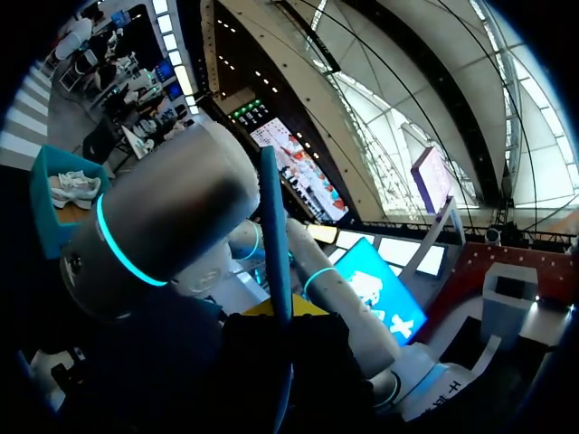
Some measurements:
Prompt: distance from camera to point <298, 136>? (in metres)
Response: 6.24 m.

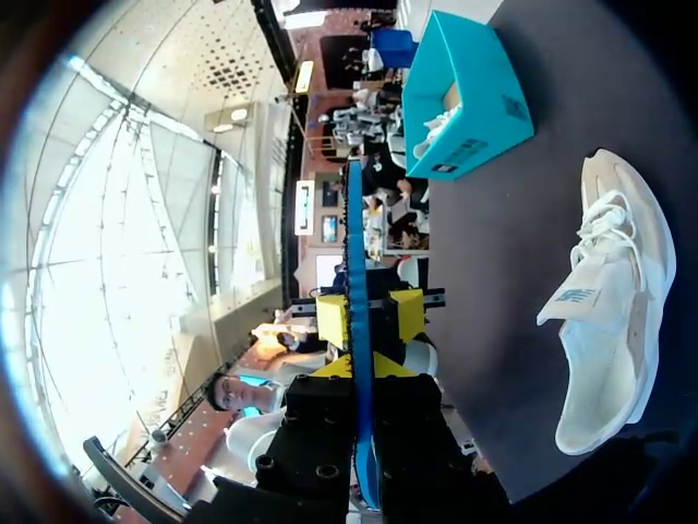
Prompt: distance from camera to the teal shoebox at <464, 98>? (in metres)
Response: 0.23 m.

